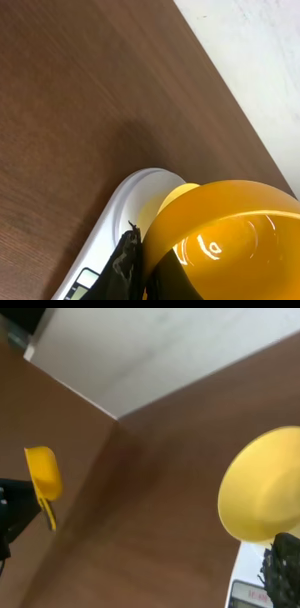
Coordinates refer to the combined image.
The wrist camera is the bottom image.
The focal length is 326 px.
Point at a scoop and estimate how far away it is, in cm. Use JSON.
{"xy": [42, 475], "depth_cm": 34.5}
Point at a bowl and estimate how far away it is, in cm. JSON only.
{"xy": [279, 485], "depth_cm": 34.2}
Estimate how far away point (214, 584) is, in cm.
39.2
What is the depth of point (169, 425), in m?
0.76
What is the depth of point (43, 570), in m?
0.90
